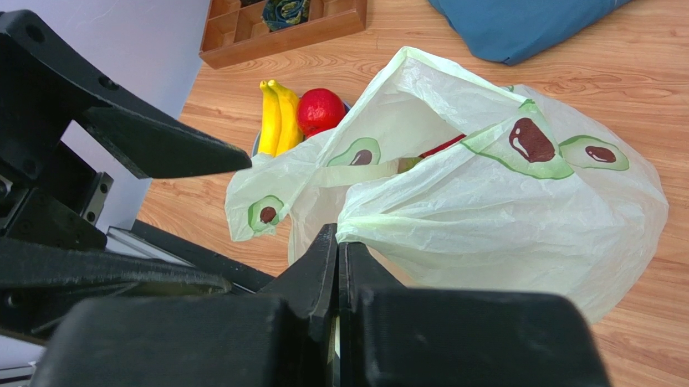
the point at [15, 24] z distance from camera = 15 cm
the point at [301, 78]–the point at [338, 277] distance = 61 cm
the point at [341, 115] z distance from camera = 54 cm
